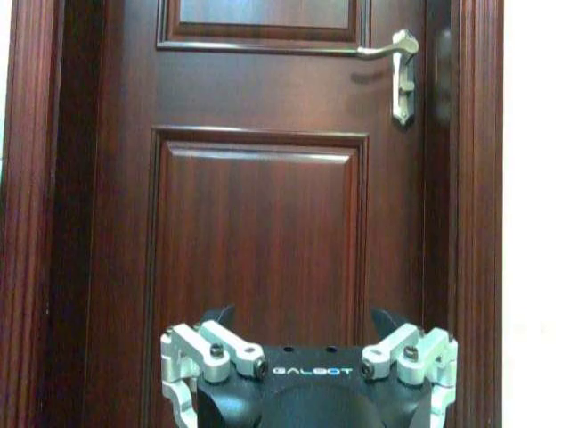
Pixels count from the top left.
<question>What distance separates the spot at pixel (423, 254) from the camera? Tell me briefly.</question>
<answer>Maybe 569mm.</answer>
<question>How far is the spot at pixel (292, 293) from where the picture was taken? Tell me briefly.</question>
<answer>It's roughly 589mm from the lens.</answer>
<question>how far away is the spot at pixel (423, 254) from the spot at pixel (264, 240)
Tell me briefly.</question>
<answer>Approximately 318mm.</answer>
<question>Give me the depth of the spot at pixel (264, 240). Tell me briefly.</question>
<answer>Its depth is about 593mm.</answer>
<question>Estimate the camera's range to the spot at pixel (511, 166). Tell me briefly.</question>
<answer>Roughly 487mm.</answer>
